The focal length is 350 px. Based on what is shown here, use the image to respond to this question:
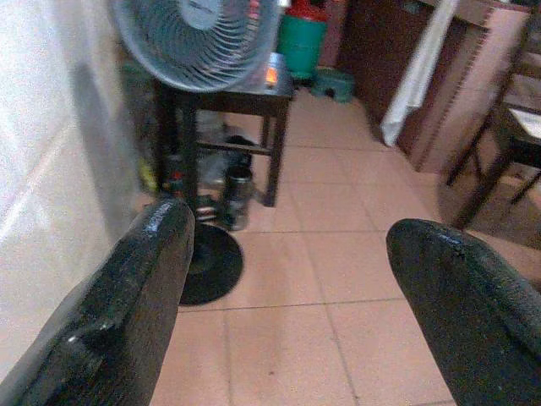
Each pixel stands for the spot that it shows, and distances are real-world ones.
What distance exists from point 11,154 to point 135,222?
411 millimetres

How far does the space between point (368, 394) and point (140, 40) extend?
0.85 m

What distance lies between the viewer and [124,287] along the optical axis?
0.200ft

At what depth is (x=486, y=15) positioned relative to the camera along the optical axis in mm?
1168

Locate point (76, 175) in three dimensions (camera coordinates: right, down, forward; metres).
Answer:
(-0.338, -0.045, 0.589)

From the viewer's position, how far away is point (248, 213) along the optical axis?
3.783ft

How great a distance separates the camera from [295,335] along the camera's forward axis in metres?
0.87

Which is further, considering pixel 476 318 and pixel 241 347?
pixel 241 347

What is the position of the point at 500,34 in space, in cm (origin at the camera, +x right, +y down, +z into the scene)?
(78.9, -58.3, 119.4)

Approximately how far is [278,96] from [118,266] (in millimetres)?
919

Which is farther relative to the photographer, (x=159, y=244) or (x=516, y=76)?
(x=516, y=76)

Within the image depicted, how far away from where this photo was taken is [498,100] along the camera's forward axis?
1258 millimetres

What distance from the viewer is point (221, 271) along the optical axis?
94.2cm

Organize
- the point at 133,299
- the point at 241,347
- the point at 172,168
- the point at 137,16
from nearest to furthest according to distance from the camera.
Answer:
the point at 133,299 → the point at 137,16 → the point at 241,347 → the point at 172,168

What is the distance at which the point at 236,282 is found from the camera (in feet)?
3.08

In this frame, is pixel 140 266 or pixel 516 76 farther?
pixel 516 76

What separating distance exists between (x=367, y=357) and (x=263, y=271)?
1.148 ft

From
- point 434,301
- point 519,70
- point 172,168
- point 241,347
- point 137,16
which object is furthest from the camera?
point 519,70

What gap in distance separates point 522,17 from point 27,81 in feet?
4.75

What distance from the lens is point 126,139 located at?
3.063ft

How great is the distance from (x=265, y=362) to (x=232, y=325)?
0.395ft

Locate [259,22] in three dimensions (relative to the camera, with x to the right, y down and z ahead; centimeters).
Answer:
(-2.1, -28.2, 54.0)

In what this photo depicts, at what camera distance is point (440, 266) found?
0.258 feet
